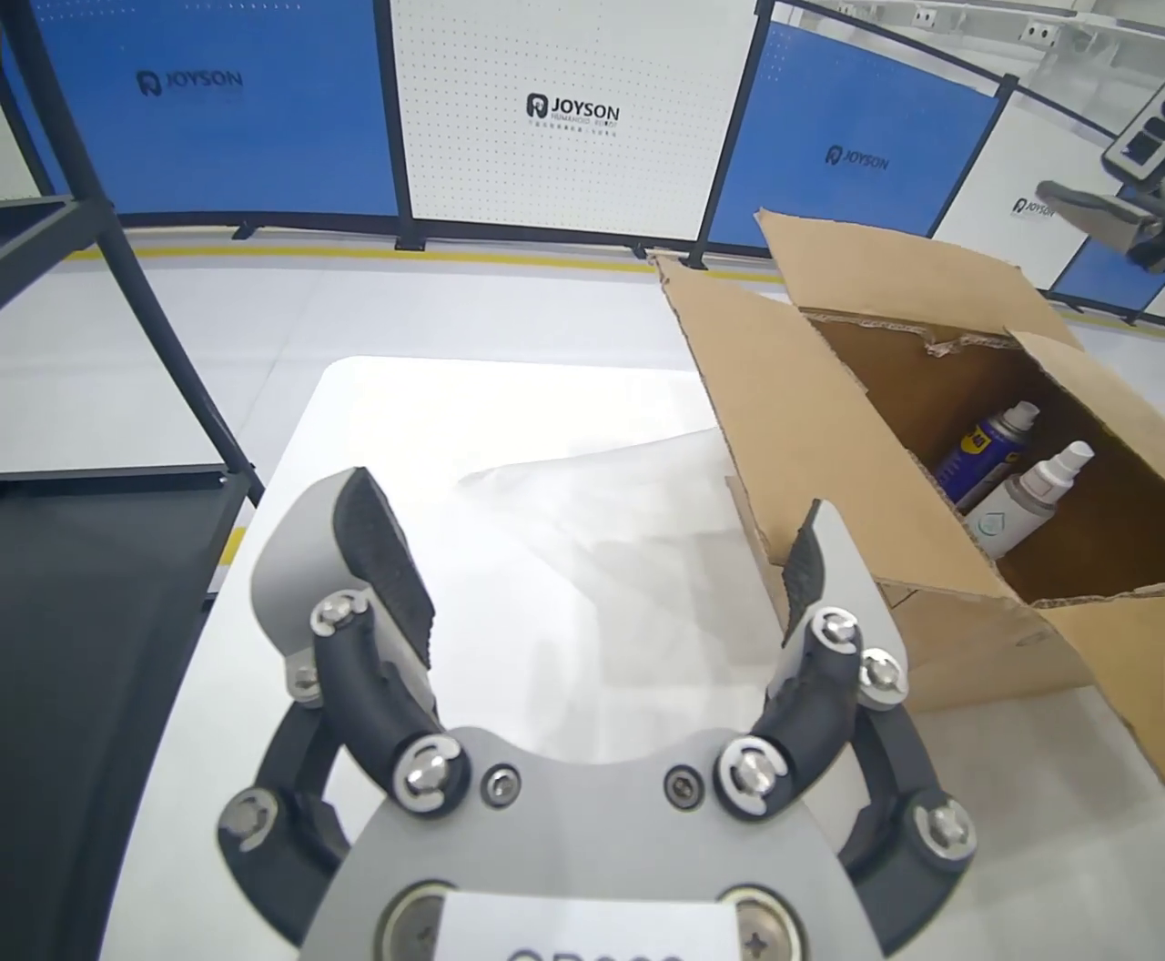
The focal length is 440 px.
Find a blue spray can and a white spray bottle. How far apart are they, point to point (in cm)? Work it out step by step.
Blue spray can: pixel (987, 447), depth ≈ 36.5 cm
White spray bottle: pixel (1028, 501), depth ≈ 29.5 cm
Gap in the image plane ≈ 5.5 cm
Depth gap = 36.5 - 29.5 = 7.0 cm
Straight-line distance = sqrt(gap in the image plane^2 + depth gap^2) = sqrt(5.5^2 + 7.0^2) = 8.9 cm
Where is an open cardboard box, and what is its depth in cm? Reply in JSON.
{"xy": [774, 364], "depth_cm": 21.8}
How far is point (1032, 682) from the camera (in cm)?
26.7
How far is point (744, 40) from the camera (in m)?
1.810
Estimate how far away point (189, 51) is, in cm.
142.5
